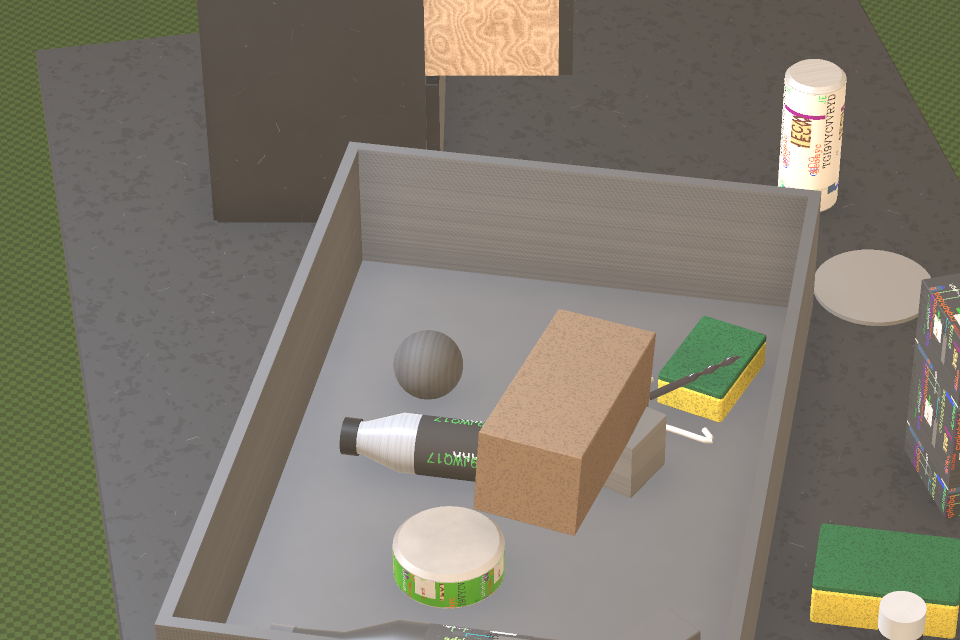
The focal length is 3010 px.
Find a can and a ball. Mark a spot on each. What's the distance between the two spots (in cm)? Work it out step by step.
Can: at (449, 557), depth ≈ 226.0 cm
Ball: at (428, 364), depth ≈ 242.5 cm
Gap in the image plane ≈ 14.3 cm
Depth gap = 242.5 - 226.0 = 16.5 cm
Total distance = sqrt(gap in the image plane^2 + depth gap^2) = sqrt(14.3^2 + 16.5^2) = 21.8 cm
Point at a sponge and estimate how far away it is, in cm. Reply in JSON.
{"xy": [882, 570], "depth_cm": 224.2}
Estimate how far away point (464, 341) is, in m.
2.52
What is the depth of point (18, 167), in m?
4.34
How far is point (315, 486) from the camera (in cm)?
237.8
